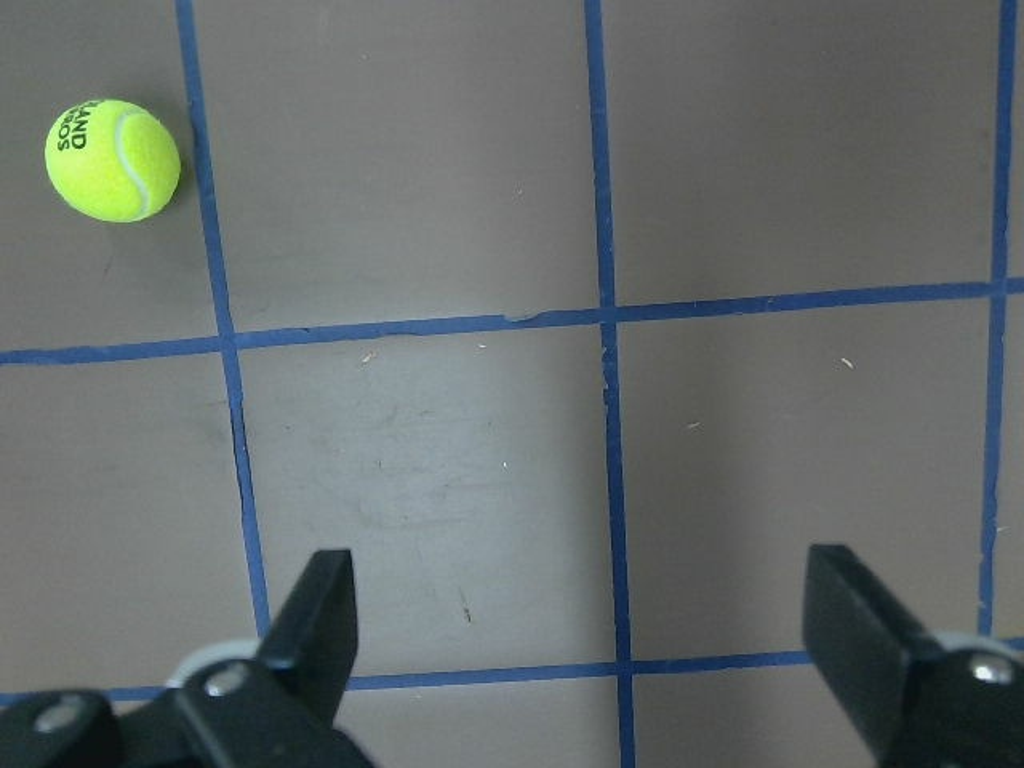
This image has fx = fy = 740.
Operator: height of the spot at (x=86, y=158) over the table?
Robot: 2.5 inches
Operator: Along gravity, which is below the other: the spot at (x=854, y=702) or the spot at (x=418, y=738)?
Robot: The spot at (x=418, y=738)
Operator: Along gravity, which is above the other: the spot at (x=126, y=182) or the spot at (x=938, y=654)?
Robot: The spot at (x=938, y=654)
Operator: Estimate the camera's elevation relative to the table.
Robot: 18.2 inches
